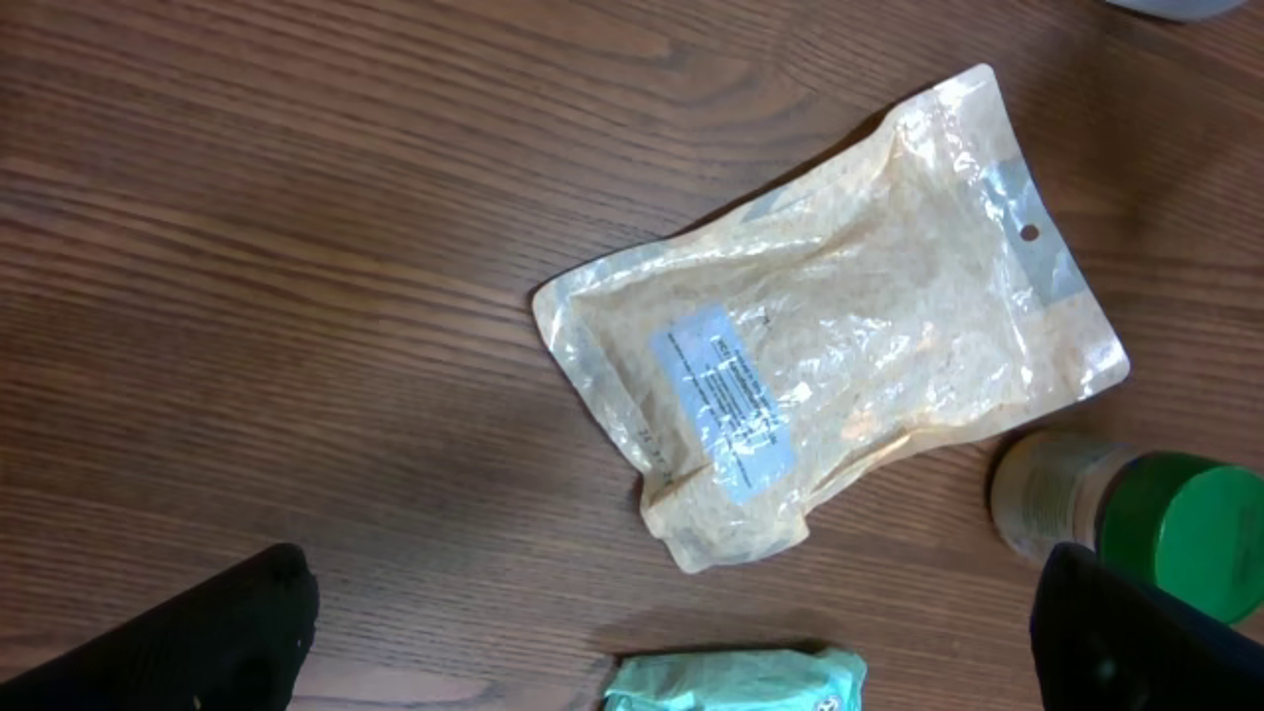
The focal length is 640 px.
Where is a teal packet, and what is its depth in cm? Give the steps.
Location: (775, 680)
Opposite edges: (613, 679), (864, 679)
Size in pixels = 864 - 613 = 251 px
True size ≈ 11.4 cm
Depth = focal length · true size / size in pixels = 640 · 11.4 / 251 = 29.1 cm
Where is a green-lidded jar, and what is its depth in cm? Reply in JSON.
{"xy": [1160, 506], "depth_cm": 24.7}
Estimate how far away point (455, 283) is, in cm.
25.9
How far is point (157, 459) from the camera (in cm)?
23.9
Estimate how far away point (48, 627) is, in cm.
23.5
